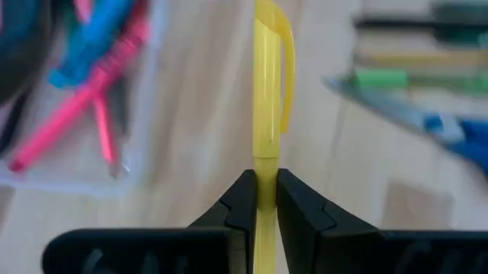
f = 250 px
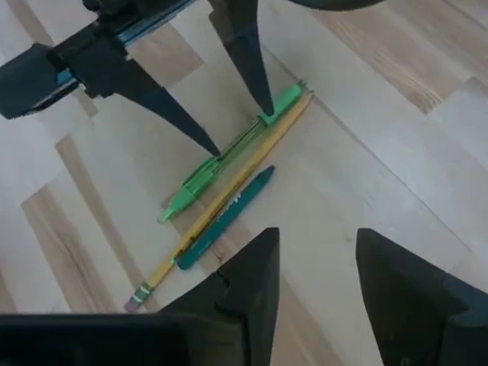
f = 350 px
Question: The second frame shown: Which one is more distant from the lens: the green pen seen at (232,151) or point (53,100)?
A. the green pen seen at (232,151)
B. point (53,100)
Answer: A.

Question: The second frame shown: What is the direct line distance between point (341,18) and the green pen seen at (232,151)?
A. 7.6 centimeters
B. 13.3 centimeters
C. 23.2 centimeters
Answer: B.

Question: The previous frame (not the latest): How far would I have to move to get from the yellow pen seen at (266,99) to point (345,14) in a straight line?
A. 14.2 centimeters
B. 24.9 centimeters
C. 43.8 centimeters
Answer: A.

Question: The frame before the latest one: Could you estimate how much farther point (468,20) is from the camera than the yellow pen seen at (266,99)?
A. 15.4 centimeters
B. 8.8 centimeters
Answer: B.

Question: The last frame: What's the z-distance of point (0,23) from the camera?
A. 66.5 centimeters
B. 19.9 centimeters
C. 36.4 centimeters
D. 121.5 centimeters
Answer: C.

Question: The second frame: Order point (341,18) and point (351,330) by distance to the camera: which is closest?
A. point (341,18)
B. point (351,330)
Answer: B.

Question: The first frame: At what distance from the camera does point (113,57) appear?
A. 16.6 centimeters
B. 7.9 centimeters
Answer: A.

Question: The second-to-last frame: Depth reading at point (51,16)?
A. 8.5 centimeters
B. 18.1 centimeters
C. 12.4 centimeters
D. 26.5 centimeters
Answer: B.

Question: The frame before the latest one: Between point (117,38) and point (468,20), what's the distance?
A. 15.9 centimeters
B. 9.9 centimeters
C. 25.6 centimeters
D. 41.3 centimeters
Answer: C.

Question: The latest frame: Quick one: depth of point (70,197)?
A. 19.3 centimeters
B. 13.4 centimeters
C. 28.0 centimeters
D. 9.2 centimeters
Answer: C.

